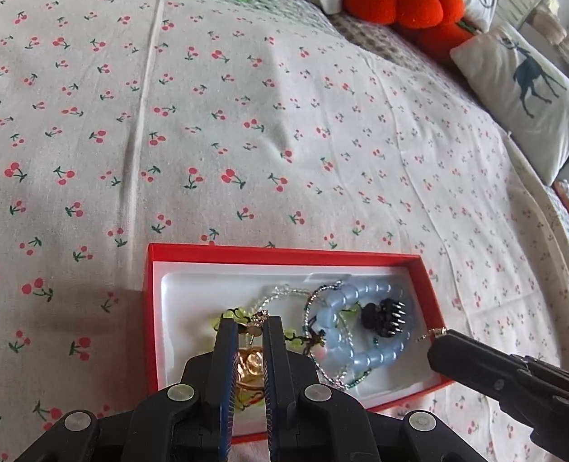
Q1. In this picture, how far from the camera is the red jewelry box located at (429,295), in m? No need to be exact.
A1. 0.21m

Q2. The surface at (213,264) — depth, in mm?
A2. 169mm

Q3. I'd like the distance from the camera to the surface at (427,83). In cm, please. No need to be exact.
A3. 49cm

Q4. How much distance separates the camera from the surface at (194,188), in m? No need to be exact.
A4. 0.23m

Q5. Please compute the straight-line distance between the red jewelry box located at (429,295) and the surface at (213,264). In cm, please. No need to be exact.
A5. 15cm

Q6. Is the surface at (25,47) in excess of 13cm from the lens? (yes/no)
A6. yes

